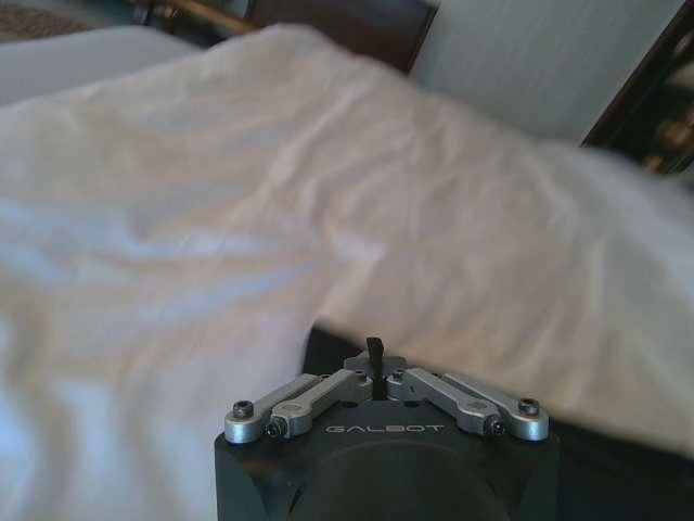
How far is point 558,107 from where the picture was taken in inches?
131.38

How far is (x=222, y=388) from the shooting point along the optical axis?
30.2 centimetres

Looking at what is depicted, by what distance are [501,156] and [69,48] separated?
44.82 inches

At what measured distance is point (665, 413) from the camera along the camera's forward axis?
1.634ft

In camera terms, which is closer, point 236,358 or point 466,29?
point 236,358

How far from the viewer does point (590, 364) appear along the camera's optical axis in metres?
0.51

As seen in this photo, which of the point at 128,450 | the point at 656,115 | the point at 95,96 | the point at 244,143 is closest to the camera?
the point at 128,450

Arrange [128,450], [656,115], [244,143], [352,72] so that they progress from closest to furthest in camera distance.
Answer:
[128,450] → [244,143] → [352,72] → [656,115]

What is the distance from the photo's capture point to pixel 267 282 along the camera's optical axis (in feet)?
1.30

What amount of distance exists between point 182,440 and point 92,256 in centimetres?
16.9

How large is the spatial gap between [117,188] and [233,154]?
19.2 cm

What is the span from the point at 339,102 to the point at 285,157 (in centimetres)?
39.7

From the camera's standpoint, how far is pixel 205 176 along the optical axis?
492 mm

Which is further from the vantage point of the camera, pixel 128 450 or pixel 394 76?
pixel 394 76

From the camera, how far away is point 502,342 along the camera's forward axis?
0.48 metres

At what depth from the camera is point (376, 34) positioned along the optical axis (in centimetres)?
279.2

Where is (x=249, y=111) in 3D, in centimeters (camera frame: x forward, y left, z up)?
(69.7, 16.4, 25.3)

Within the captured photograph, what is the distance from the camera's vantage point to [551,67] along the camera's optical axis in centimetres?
319.6

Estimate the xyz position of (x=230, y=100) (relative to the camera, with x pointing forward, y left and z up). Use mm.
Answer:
(694, 195, 270)

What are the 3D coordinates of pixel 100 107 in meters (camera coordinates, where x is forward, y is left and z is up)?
(0.487, 0.287, 0.182)

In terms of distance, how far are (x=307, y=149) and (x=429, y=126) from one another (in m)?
0.52

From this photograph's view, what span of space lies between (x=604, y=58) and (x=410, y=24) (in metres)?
1.53

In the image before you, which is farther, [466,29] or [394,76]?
[466,29]
